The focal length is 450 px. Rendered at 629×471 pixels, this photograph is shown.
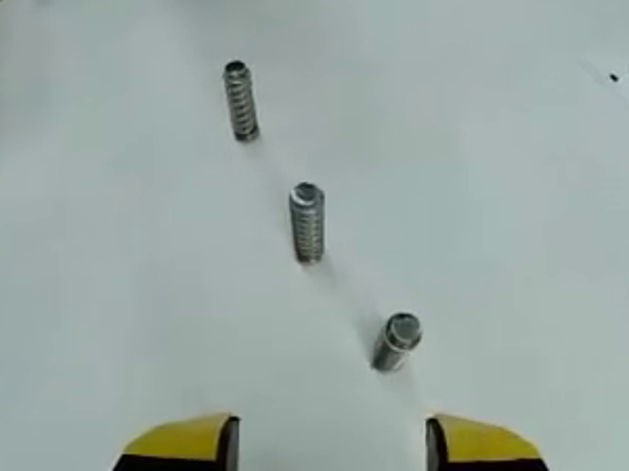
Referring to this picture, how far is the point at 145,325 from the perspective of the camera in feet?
0.74

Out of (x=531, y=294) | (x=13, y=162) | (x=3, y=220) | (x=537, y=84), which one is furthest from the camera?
(x=537, y=84)

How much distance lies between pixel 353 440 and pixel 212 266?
119 millimetres

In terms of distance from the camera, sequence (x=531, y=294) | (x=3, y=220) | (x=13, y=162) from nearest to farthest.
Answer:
(x=531, y=294) < (x=3, y=220) < (x=13, y=162)

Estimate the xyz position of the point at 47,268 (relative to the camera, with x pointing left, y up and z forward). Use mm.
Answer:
(166, -21, 240)

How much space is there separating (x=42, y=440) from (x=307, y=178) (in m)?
0.22

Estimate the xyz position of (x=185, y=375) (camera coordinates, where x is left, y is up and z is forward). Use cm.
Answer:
(6.6, -7.2, 21.2)

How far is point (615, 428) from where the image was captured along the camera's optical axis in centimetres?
19.0

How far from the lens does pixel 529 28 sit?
352 mm

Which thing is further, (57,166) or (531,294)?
(57,166)

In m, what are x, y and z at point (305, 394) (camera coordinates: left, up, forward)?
(0.005, -0.078, 0.208)

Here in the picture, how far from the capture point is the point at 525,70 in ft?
1.05

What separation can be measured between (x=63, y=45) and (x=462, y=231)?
387 mm

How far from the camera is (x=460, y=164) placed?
27.3cm

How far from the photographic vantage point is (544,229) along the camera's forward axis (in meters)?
0.25

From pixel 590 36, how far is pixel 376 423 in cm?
41.3

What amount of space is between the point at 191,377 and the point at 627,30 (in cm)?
53.6

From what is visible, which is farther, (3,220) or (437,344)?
(3,220)

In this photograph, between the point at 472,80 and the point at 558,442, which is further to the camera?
the point at 472,80

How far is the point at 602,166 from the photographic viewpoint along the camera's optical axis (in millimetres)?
274

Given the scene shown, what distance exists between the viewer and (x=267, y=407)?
205 millimetres

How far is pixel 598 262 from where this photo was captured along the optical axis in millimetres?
238

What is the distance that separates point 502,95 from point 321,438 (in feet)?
0.88
